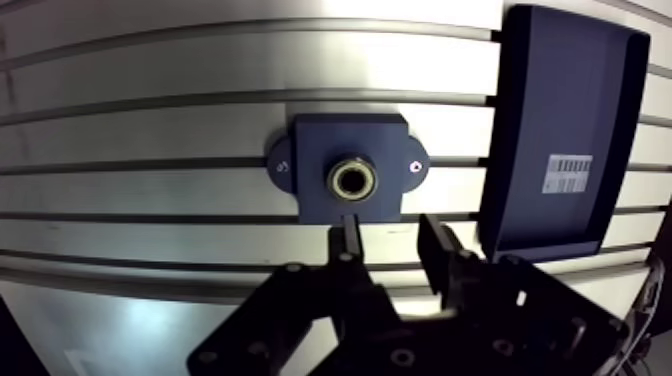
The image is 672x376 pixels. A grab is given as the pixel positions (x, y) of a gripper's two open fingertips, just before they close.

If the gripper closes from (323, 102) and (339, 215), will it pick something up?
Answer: Yes

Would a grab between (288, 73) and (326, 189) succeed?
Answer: No

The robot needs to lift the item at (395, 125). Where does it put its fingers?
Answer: [[335, 104], [349, 212]]

